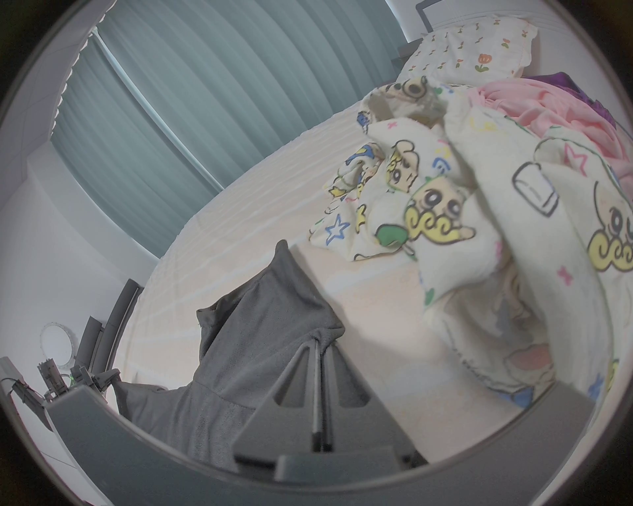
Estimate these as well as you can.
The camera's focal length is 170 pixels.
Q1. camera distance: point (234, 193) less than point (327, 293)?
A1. No.

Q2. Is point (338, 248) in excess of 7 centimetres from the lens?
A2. Yes.

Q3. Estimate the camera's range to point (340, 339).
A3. Around 10.3 centimetres.

